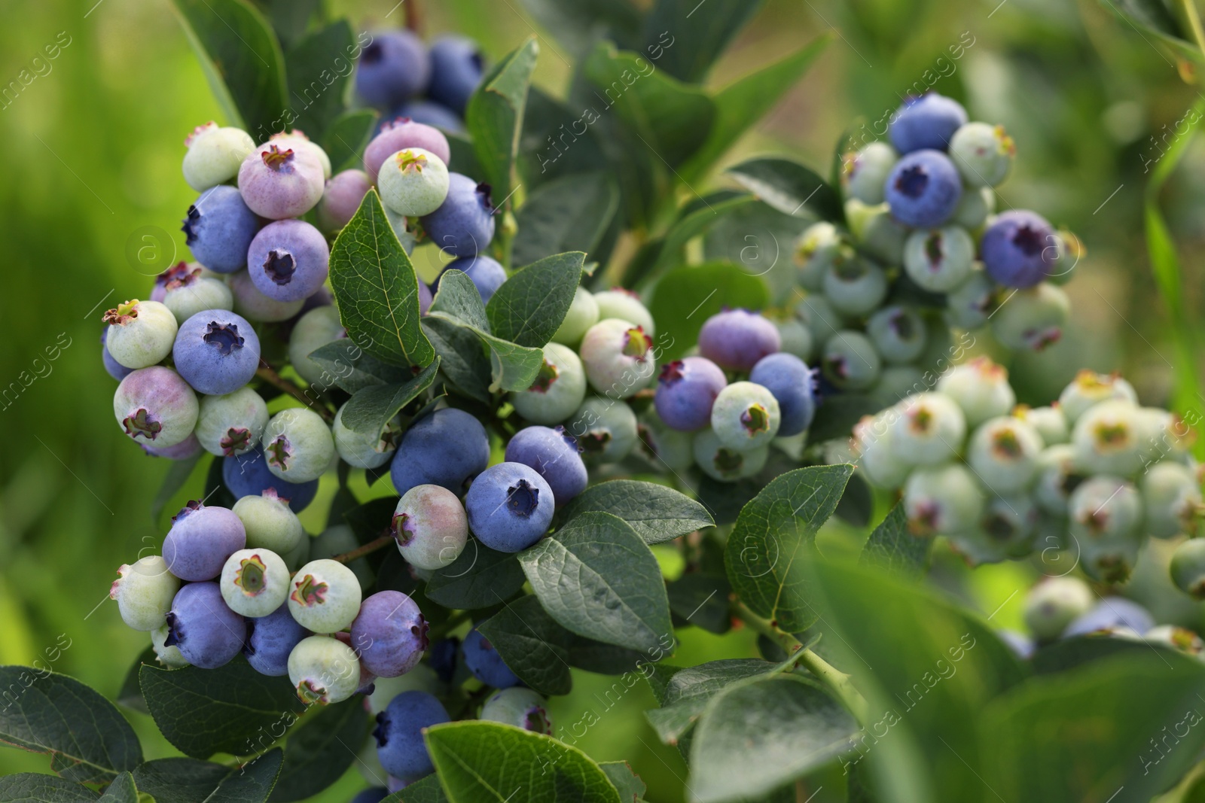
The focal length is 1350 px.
Question: What's the actual width across the purple berry located at column 389, row 634? Measure in cm.
Answer: 1.3 centimeters

Question: Find the distance between the purple berry located at column 389, row 634 and the camera.
[A] 20.6 centimeters
[B] 99.0 centimeters
[C] 9.4 centimeters
[D] 45.2 centimeters
Answer: A

Question: Quick check: width of the blueberry located at column 441, row 451? Measure in cm.
Answer: 1.6 centimeters

